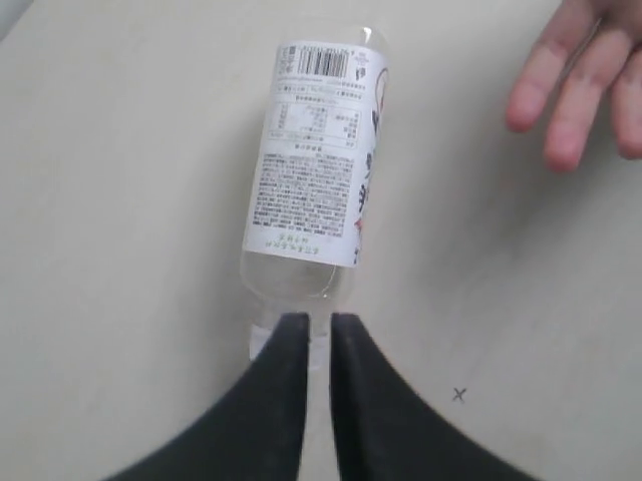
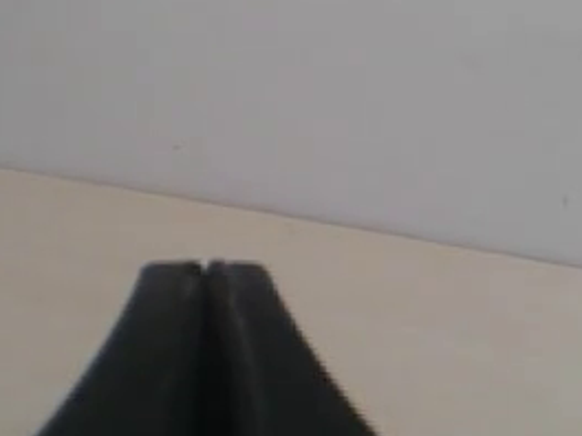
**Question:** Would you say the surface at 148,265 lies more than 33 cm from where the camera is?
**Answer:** yep

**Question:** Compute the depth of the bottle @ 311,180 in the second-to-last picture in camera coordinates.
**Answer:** about 24.3 cm

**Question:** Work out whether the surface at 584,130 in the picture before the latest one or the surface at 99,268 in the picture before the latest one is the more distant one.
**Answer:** the surface at 99,268 in the picture before the latest one

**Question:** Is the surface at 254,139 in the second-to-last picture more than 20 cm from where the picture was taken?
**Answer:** yep

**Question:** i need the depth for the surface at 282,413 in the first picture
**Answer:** about 8.3 cm

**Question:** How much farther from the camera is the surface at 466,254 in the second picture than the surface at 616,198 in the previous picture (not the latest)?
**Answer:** 40.7 cm

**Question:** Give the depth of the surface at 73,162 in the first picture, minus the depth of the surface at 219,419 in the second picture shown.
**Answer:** 23.4 cm

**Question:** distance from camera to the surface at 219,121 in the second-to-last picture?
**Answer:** about 32.0 cm

